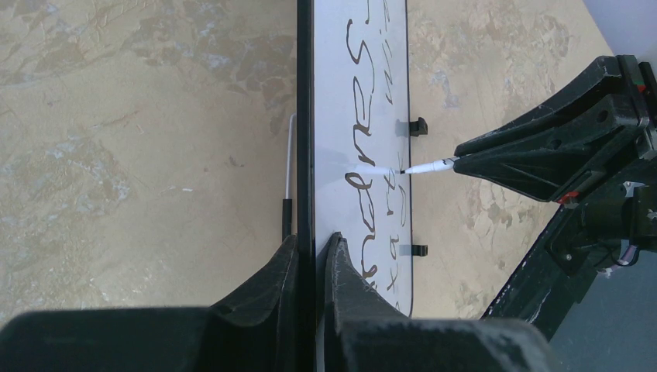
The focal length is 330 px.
Query: How far does the board seen at (x=325, y=116) lie from the point of view of this shot? In m, please.
Result: That's 0.141 m.
Query: What depth would a depth sensor at the camera report for the surface at (x=544, y=170)? In m, please.
Result: The surface at (x=544, y=170) sits about 0.253 m away.
Query: between the surface at (x=235, y=261) and the surface at (x=450, y=18) which is further from camera
Result: The surface at (x=450, y=18).
Query: Give me the depth of the surface at (x=507, y=252). In m, please.
Result: It's roughly 0.478 m from the lens.
